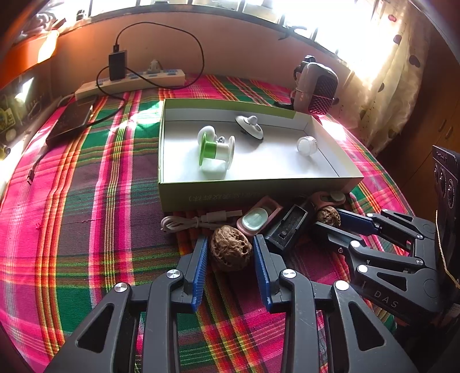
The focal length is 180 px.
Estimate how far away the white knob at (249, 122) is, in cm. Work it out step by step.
True span ≈ 3.8 cm
Endpoints: (242, 115), (263, 136)
Apparent span = √((263 − 242)² + (136 − 115)²) = 30 px
Depth = focal length × true span ÷ apparent span = 180 × 3.8 ÷ 30 = 22.8 cm
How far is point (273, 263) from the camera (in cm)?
8.8
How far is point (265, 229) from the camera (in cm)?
12.8
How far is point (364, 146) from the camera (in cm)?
36.8
